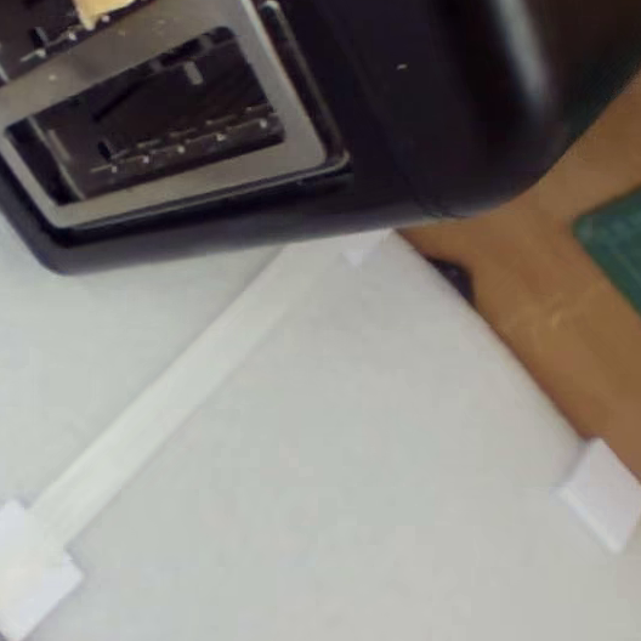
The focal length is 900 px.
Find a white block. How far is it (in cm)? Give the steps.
Position in the image: (602, 492)
Edge pixels: (577, 464), (636, 528)
Size in the image = √((636 − 577)² + (528 − 464)²) = 87 px
Real size ≈ 7.7 cm
Distance from the camera = focal length × real size / size in the image = 900 × 7.7 / 87 = 79.7 cm
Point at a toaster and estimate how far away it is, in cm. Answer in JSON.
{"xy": [419, 39], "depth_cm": 30.3}
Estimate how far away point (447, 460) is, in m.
0.73
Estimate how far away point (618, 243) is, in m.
0.64
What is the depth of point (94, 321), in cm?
63.6
